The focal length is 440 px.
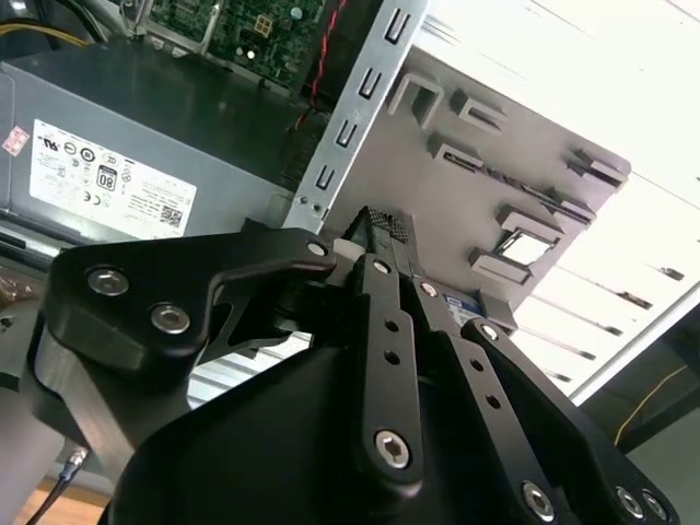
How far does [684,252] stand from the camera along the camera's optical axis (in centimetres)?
39.8

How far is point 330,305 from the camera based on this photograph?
11.6cm

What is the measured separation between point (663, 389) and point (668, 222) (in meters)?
1.644

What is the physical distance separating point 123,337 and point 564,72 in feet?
1.164

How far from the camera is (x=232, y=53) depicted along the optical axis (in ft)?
1.001

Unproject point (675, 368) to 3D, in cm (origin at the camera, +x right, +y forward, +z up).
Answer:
(120.0, 157.1, -39.9)

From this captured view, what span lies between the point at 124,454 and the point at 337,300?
0.063m

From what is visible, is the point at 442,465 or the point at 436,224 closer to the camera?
the point at 442,465

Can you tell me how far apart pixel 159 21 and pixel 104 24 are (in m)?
0.047

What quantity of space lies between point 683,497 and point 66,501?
1.969m

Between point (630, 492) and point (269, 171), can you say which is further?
point (269, 171)

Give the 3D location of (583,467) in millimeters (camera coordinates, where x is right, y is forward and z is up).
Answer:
(47, 87, -42)

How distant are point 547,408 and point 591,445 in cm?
1.2

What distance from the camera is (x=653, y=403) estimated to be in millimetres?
1676

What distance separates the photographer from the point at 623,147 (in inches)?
13.71

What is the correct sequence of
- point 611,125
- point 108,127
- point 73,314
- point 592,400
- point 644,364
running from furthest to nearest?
point 592,400, point 644,364, point 611,125, point 108,127, point 73,314

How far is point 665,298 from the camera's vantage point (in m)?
0.425

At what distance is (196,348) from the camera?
0.236 ft

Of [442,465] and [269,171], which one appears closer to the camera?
[442,465]

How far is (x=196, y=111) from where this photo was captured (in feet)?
0.770

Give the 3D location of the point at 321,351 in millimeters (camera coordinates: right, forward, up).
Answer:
(-6, 92, -20)

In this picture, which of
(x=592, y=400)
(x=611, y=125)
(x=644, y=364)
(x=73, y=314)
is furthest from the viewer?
(x=592, y=400)

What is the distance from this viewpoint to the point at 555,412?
9.8 centimetres
